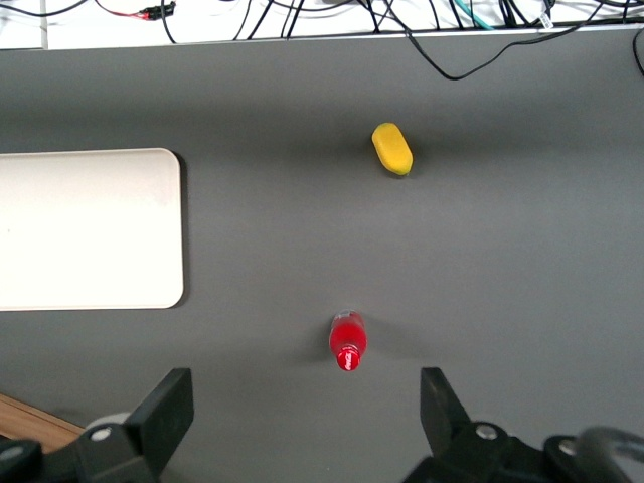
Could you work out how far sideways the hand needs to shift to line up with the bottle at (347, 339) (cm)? From here, 3 centimetres to the right.
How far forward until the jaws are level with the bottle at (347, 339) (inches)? Approx. 13 inches.
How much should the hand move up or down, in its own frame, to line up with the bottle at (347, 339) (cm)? The gripper should go 11 centimetres down.
